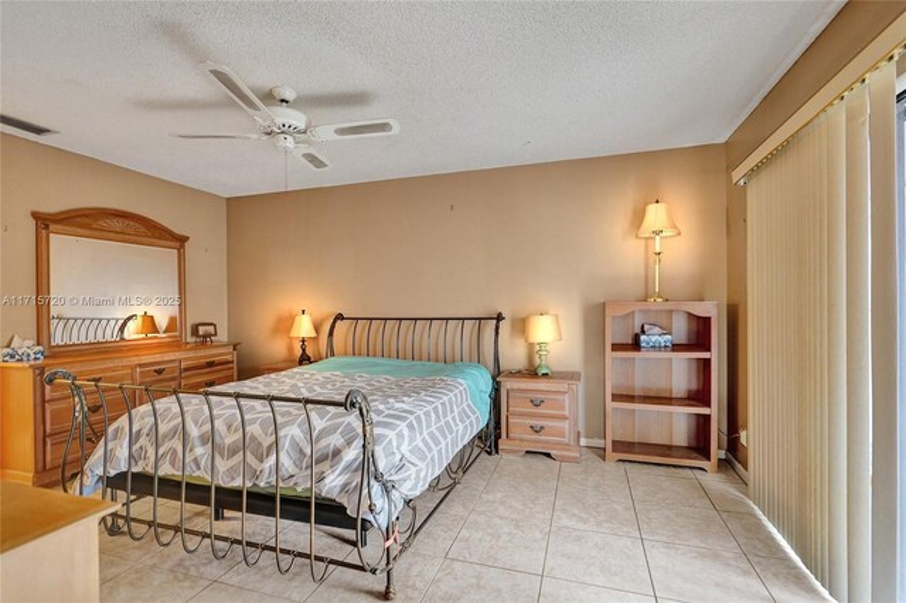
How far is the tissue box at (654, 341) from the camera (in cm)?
342.6
